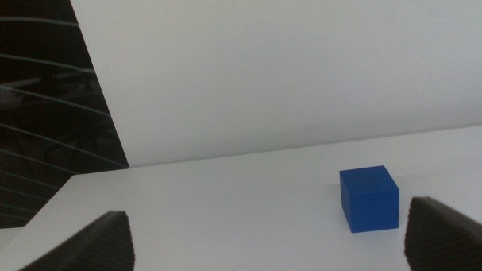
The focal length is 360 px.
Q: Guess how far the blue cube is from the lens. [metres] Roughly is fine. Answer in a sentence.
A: The distance between the lens and the blue cube is 0.37 m.
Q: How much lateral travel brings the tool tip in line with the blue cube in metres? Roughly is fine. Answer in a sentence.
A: Lining my fingers up with the blue cube takes a sideways move of 0.12 m to the right.
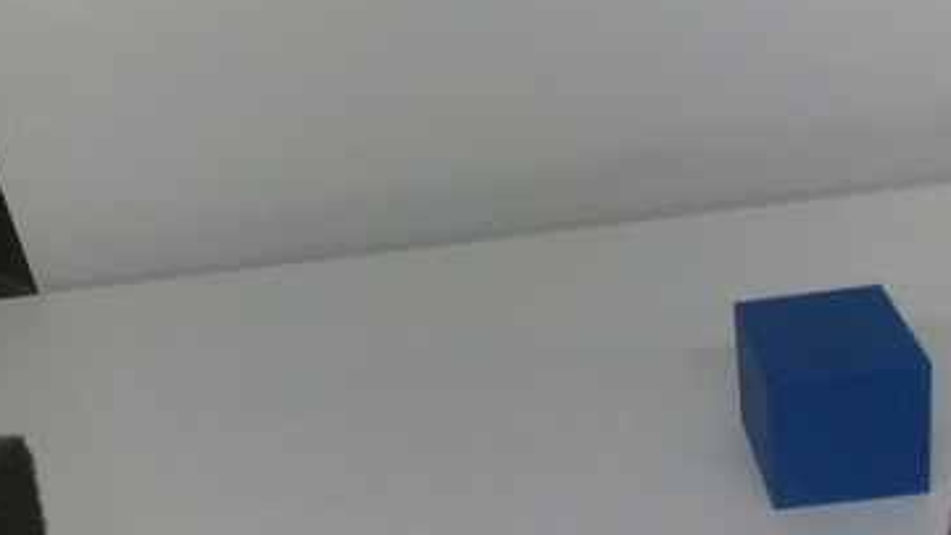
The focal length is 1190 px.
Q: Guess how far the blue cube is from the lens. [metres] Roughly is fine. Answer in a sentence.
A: The distance between the lens and the blue cube is 0.37 m.
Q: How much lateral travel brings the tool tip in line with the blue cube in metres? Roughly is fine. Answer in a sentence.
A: Lining my fingers up with the blue cube takes a sideways move of 0.12 m to the right.
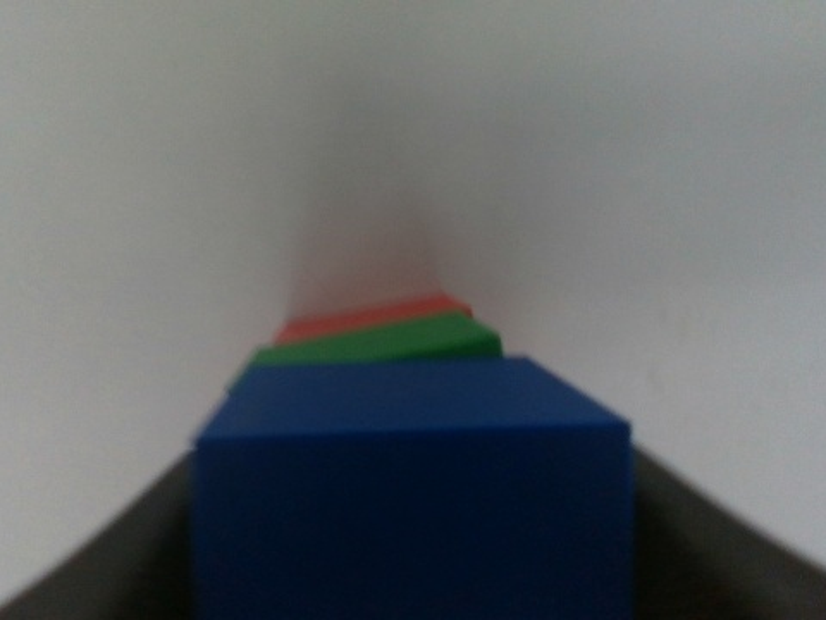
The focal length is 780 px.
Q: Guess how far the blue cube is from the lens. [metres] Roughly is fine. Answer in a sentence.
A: The distance between the lens and the blue cube is 0.10 m.
